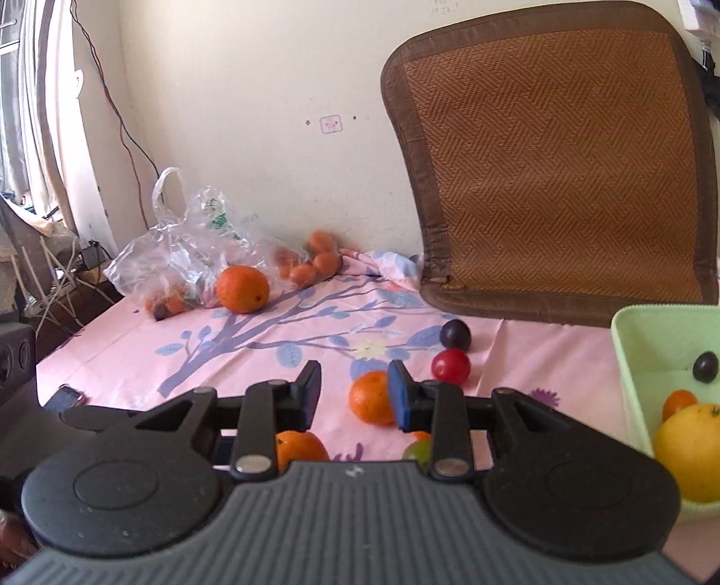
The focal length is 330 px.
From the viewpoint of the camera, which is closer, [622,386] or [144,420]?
[144,420]

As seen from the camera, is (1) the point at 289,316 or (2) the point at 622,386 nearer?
(2) the point at 622,386

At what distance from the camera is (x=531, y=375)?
22.5 cm

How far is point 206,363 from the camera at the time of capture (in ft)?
1.064

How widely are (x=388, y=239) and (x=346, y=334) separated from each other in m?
0.184

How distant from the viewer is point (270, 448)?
63 millimetres

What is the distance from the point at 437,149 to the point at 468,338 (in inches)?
8.79

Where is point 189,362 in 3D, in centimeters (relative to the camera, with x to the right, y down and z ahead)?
(-18.0, 8.0, 33.3)

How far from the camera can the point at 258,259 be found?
1.396ft

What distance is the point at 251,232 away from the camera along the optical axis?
452 millimetres

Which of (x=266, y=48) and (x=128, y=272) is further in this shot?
(x=128, y=272)

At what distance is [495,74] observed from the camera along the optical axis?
27.7 centimetres

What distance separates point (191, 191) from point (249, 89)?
19.1cm

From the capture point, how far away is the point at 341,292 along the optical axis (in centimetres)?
43.8

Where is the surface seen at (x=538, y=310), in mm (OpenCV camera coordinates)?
(184, 21, 297)

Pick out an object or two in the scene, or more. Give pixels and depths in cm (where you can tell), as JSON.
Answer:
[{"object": "yellow citrus", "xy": [691, 452]}, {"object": "brown woven mat", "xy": [554, 170], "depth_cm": 29.3}, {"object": "large orange", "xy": [243, 288], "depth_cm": 39.9}, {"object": "small orange fruit", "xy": [678, 402]}, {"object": "dark grape-like fruit", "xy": [705, 367]}, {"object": "cream wall", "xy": [252, 112], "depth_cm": 47.3}]

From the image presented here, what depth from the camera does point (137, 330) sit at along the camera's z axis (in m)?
0.433

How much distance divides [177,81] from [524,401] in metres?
0.744
